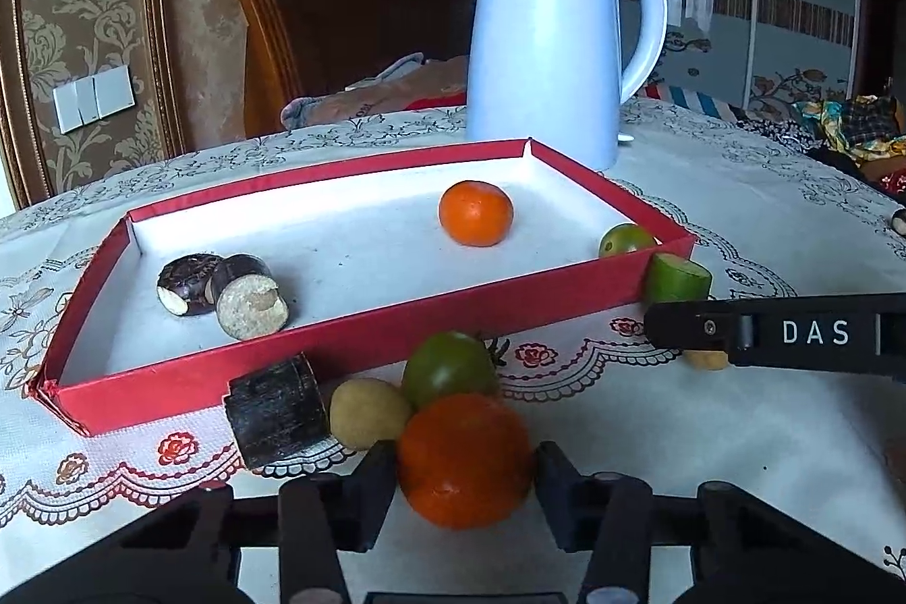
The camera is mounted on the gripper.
To grasp the orange at (464, 450), the gripper must open about 3.8 centimeters.
Between the white kettle and the orange at (464, 450), the one more in the foreground is the orange.
